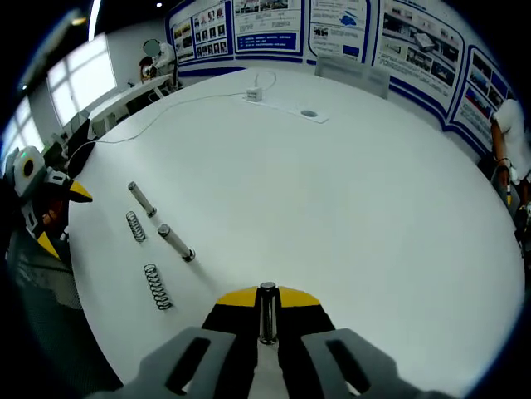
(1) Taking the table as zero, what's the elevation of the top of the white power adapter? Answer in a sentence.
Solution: It reaches 38 mm.
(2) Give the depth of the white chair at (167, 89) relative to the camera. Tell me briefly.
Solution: Close to 1694 mm.
